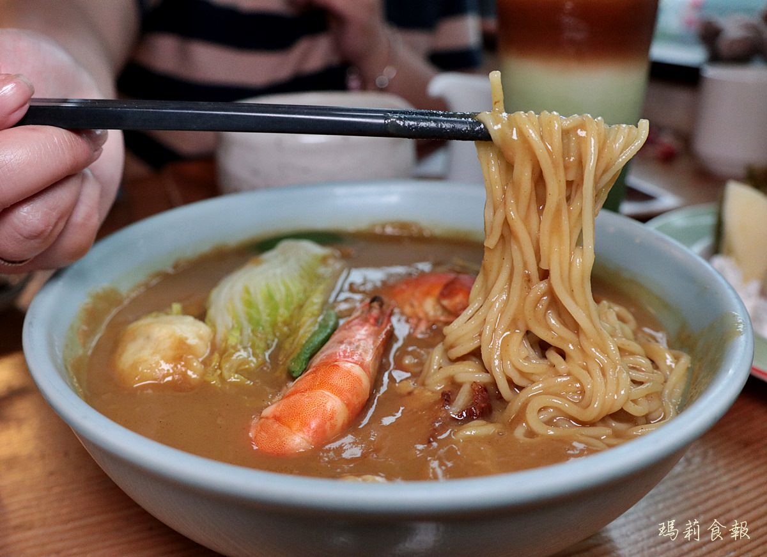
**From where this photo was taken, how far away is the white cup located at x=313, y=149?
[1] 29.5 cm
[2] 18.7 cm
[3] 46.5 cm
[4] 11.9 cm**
[3] 46.5 cm

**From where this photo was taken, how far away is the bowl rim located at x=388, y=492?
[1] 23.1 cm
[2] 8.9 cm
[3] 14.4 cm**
[1] 23.1 cm

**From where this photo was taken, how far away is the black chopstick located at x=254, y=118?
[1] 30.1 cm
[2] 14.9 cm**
[1] 30.1 cm

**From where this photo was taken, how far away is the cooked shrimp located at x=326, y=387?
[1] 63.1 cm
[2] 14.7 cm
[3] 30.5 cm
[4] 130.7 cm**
[3] 30.5 cm

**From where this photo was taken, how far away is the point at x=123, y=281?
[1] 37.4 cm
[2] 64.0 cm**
[1] 37.4 cm

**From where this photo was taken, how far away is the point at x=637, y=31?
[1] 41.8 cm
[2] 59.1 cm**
[1] 41.8 cm

